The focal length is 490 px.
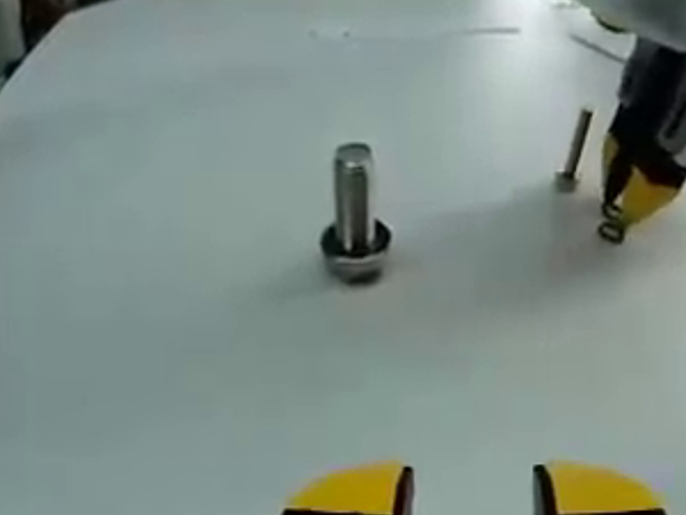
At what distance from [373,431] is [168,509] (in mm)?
92

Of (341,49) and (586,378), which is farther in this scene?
(341,49)

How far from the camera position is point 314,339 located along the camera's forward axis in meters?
0.226

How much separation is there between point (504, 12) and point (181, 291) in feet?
2.243

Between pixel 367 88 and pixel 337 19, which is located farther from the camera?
pixel 337 19

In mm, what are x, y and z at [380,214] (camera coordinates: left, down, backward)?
(-23, -26, -293)

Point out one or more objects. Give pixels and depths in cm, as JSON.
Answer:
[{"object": "small stud", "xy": [575, 147], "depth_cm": 28.5}, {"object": "thick stud", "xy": [355, 204], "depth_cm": 22.6}, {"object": "round white table", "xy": [163, 360], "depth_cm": 21.9}]

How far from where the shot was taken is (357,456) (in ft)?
0.594

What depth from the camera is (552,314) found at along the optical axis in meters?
0.227

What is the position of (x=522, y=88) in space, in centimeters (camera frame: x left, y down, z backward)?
(-17.4, -17.2, -44.2)

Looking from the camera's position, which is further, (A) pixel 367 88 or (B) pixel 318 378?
(A) pixel 367 88

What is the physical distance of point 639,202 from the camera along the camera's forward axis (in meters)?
0.249

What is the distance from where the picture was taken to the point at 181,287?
0.835 feet

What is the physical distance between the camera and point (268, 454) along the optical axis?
0.183 m

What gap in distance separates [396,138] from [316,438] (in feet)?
0.804

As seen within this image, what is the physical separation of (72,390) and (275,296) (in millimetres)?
119

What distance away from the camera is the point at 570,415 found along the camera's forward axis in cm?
18.5

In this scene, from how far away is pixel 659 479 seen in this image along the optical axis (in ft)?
0.506
